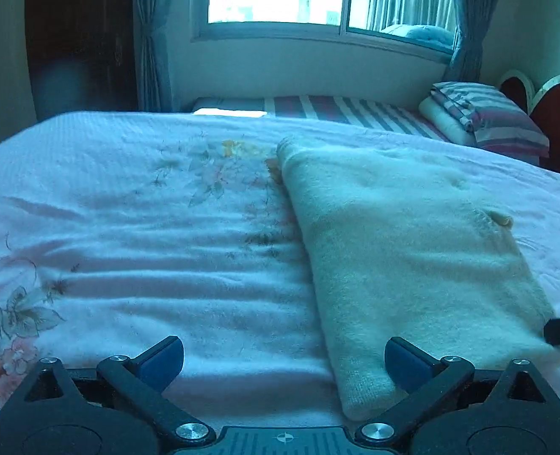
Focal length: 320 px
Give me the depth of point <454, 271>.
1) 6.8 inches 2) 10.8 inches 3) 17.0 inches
1
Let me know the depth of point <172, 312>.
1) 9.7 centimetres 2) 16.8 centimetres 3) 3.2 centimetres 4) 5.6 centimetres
2
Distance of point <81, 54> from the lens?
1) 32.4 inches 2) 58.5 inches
2
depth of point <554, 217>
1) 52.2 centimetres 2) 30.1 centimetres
2
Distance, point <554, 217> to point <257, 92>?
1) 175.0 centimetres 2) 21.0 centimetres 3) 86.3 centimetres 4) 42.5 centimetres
1
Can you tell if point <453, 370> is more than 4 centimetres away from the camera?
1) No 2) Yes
2
